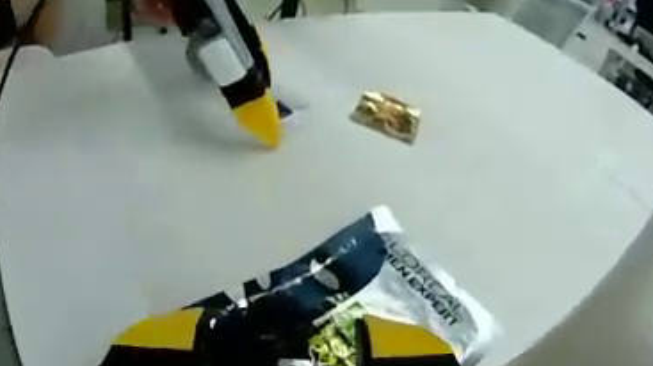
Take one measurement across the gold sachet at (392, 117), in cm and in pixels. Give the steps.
Real size ≈ 6.4 cm
Edges: (358, 103), (418, 128)
Size in the image = √((418 - 358)² + (128 - 103)²) = 65 px
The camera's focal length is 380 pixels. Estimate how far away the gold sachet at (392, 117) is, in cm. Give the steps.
Depth = focal length · real size / size in the image = 380 · 6.4 / 65 = 37.4 cm
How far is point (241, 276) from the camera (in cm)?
19.7
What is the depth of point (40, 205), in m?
0.205
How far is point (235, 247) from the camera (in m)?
0.212
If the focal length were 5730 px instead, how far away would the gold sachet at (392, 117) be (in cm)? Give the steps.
Depth = focal length · real size / size in the image = 5730 · 6.4 / 65 = 564.2 cm
